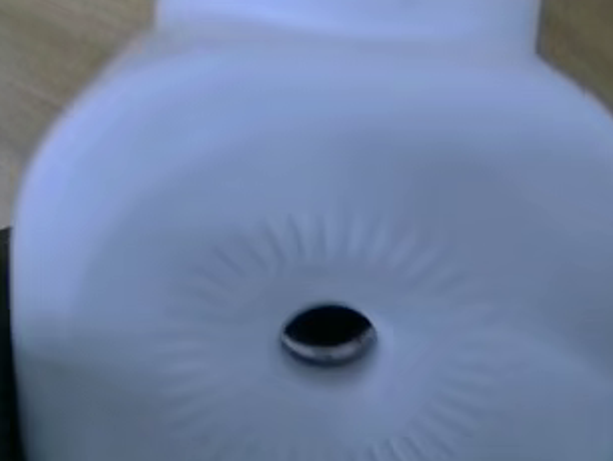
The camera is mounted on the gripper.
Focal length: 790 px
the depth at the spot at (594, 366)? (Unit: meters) 0.074 m
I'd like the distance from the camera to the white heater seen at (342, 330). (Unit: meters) 0.078 m
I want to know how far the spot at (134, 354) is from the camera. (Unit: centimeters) 6.9 cm
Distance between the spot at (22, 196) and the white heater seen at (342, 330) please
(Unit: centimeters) 3.3 cm
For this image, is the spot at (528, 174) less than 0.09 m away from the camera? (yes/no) yes
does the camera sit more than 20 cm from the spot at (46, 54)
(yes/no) no
